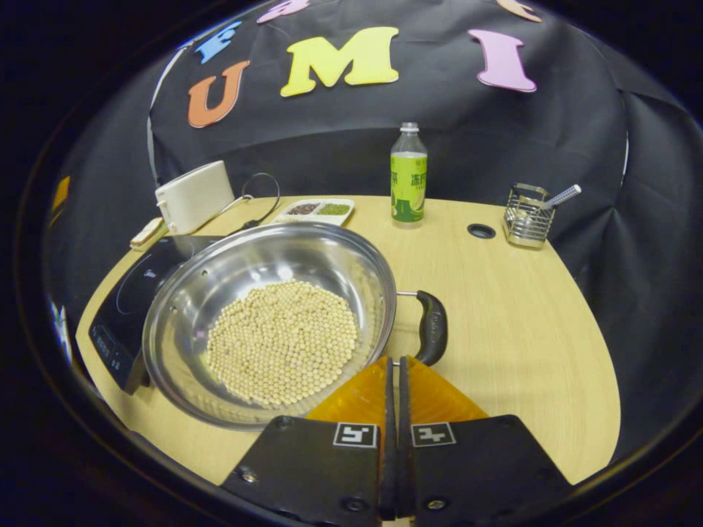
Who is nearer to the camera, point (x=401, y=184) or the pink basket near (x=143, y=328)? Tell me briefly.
I don't see a pink basket.
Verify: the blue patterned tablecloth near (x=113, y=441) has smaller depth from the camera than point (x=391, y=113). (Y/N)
The camera can't see the blue patterned tablecloth from here.
